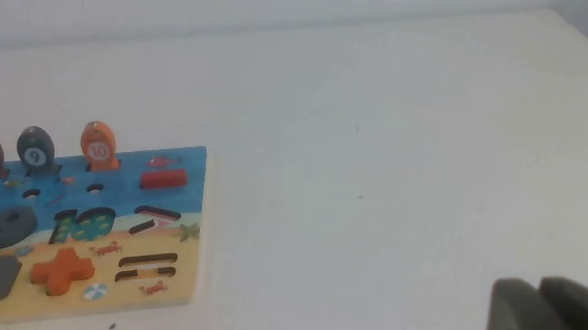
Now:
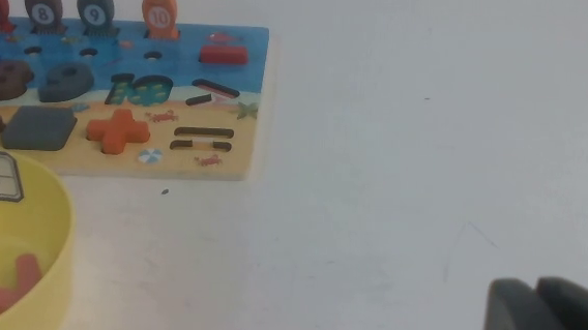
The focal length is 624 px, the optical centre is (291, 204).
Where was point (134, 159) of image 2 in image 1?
[79, 298]
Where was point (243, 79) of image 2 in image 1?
[184, 200]
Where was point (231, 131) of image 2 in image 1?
[175, 255]
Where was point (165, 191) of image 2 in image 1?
[112, 326]
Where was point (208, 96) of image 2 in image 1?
[151, 222]
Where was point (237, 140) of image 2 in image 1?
[181, 263]
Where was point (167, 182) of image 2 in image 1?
[113, 316]
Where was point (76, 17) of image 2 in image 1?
[17, 160]
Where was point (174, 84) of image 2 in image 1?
[116, 214]
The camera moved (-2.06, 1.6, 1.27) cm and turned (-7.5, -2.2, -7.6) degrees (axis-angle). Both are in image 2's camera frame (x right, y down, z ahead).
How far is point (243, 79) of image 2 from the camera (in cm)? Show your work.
Match in image 1: (184, 200)
Lens distortion: small
Without the rotation = (184, 200) rotated by (7.5, 2.2, 7.6) degrees = (214, 106)
Parallax in x = 214 - 243 = -29 px
Pixels from centre = 214 - 291 = -77 px
Depth = (focal length · move right - pixels from centre · move ahead) / parallax = (624 · (-2.06) - (-77) · 1.27) / (-29) = (-1285.44 - (-97.79)) / (-29) = -1187.65 / (-29) = 41.0 cm
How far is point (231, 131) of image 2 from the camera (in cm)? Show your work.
Match in image 1: (175, 255)
Lens distortion: small
Without the rotation = (175, 255) rotated by (7.5, 2.2, 7.6) degrees = (199, 159)
Parallax in x = 199 - 231 = -32 px
Pixels from centre = 199 - 291 = -92 px
Depth = (focal length · move right - pixels from centre · move ahead) / parallax = (624 · (-2.06) - (-92) · 1.27) / (-32) = (-1285.44 - (-116.84)) / (-32) = -1168.6 / (-32) = 36.5 cm
